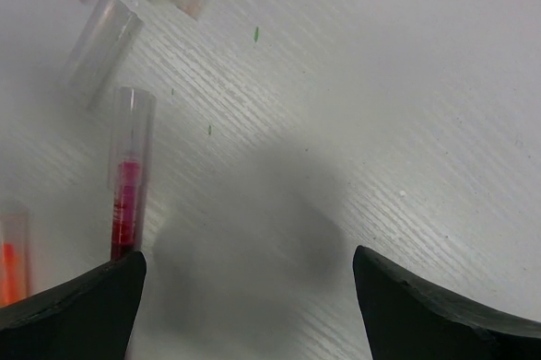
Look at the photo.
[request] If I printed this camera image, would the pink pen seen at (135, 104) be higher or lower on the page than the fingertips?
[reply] higher
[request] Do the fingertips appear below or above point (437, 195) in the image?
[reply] below
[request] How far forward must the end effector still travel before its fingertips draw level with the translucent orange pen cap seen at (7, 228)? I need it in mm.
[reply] about 15 mm
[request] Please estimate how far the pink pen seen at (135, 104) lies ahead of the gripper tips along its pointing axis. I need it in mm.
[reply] about 50 mm
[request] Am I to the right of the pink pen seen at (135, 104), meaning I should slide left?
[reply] yes
